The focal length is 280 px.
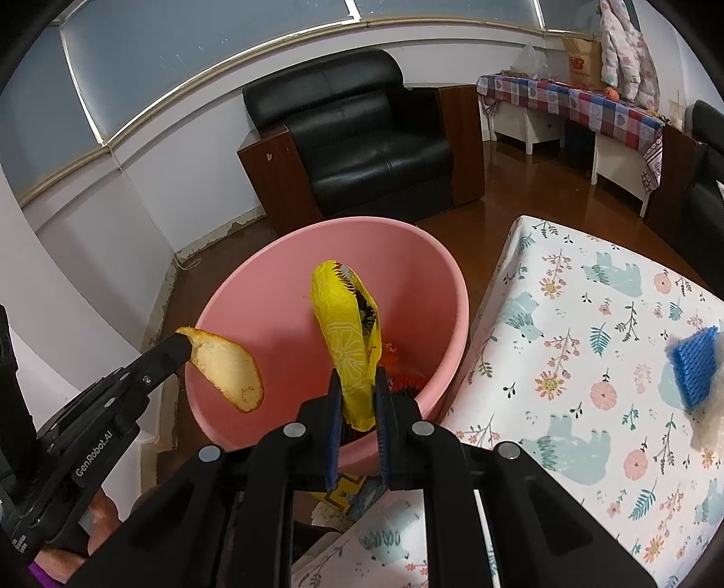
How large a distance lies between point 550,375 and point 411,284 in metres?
0.15

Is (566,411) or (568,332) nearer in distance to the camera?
(566,411)

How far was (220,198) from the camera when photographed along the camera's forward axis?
143.7 cm

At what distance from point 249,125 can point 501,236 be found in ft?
4.51

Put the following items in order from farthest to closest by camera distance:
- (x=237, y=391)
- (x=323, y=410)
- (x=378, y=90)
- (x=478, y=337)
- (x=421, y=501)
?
(x=378, y=90), (x=478, y=337), (x=237, y=391), (x=421, y=501), (x=323, y=410)

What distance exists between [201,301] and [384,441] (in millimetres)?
1386

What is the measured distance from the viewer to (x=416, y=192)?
3.236 ft

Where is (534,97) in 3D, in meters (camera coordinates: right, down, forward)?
(1.000, -1.206, 1.017)

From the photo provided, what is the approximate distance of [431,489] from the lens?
5.5 centimetres

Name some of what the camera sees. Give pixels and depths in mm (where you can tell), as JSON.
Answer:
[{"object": "yellow wrapper", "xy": [346, 335], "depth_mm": 124}, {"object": "floral cloth", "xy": [588, 362], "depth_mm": 142}, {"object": "blue sponge", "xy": [694, 367]}, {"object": "orange peel", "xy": [226, 368], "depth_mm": 155}, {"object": "pink bin", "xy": [280, 289], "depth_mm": 286}]

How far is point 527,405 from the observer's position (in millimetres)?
142

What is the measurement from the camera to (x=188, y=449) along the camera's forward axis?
69.7cm

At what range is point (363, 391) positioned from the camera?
0.359ft

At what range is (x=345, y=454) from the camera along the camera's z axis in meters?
0.12

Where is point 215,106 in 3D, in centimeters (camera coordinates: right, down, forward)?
(-77.0, -106.6, 104.3)

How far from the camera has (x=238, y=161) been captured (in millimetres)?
1324

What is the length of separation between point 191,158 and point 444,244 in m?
1.42
